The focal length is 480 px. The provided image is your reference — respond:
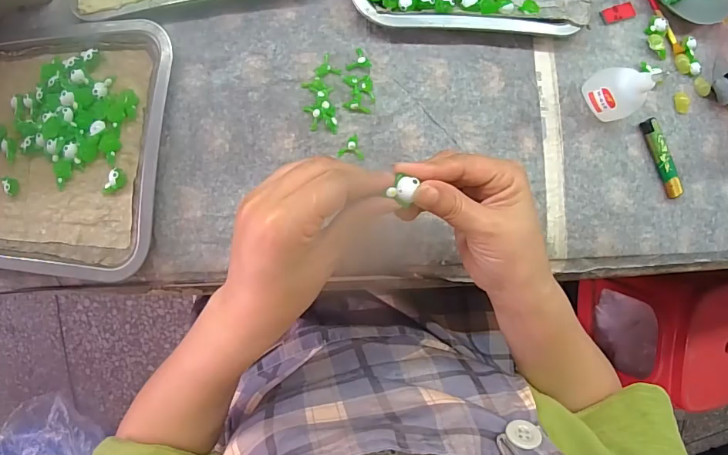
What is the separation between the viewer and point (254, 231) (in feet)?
0.785

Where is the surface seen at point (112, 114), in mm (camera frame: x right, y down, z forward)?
(-204, -93, 339)

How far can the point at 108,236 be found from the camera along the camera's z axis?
1.144 ft

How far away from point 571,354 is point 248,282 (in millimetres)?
238

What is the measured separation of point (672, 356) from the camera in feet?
2.445

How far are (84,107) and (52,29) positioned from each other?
0.303ft

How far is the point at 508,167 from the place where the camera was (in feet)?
0.924

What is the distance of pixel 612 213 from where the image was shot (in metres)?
0.392

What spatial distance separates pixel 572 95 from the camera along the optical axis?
38.5 cm

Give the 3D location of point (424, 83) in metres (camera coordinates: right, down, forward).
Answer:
(0.048, -0.117, 0.374)

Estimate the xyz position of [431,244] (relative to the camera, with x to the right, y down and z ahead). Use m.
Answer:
(0.054, 0.014, 0.376)

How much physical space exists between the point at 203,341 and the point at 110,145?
18.1 cm

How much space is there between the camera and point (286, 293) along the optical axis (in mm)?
257

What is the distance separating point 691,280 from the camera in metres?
0.717

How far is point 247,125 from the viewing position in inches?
14.23
